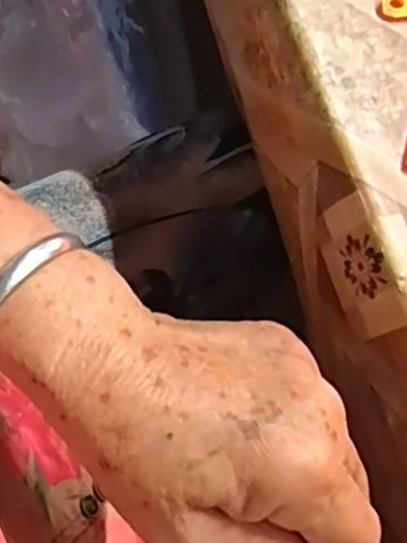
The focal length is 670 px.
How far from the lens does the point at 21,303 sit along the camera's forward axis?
0.723 feet

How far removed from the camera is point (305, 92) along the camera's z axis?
0.327 meters

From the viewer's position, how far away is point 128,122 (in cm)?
62.4

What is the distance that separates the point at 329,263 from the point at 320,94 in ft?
0.269

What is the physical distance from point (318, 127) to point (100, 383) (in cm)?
17.6

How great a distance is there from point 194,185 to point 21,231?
260mm

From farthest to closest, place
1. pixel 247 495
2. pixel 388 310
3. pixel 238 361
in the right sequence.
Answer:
pixel 388 310, pixel 238 361, pixel 247 495

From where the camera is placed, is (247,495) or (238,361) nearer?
(247,495)

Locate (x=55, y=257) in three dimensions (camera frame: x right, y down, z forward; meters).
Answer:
(-0.053, -0.005, 0.234)

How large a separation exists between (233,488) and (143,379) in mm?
42

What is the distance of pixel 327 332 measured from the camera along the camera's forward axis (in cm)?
36.0

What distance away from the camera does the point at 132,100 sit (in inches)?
24.39

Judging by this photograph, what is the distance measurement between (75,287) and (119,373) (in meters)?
0.035

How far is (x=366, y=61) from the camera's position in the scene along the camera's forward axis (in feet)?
1.090

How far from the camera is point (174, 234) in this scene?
1.560 ft

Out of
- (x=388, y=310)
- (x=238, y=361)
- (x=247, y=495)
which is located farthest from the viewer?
(x=388, y=310)

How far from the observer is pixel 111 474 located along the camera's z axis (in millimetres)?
213

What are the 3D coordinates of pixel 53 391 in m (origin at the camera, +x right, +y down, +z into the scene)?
(-0.049, 0.039, 0.218)

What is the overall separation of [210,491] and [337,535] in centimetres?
4.6

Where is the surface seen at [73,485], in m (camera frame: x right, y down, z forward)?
(-0.067, 0.108, 0.341)

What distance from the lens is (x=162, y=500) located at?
20.9 cm

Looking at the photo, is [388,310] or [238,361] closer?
[238,361]
